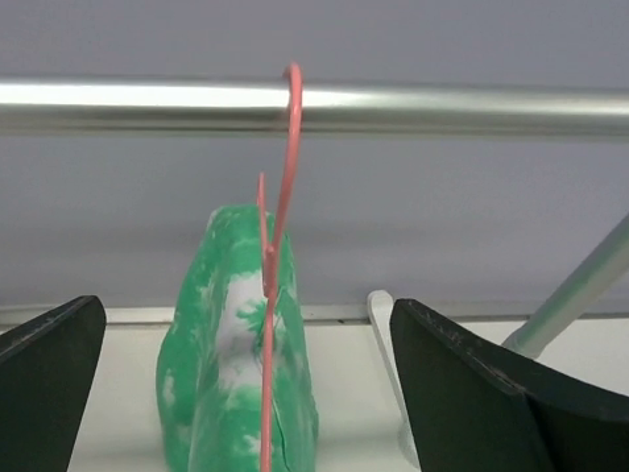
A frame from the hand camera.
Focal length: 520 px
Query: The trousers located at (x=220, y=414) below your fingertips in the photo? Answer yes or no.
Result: Yes.
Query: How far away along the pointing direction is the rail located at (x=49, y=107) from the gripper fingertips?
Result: 6.6 cm.
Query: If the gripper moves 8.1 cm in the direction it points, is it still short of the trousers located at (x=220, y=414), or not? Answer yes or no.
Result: No.
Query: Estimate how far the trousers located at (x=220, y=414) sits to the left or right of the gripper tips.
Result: 2.2 cm to the left.
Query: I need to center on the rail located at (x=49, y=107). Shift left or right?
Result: Left.
